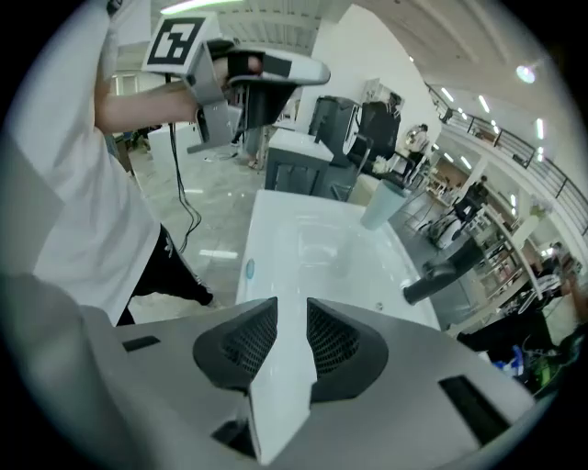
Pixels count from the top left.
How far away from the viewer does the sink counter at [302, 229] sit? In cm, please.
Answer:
29.5 cm
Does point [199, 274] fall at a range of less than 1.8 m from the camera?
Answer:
yes
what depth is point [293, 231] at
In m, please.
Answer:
0.286 m
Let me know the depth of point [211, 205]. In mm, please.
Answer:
1280 mm
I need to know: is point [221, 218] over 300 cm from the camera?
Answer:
no
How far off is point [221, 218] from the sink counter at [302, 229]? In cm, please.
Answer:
113.6 cm
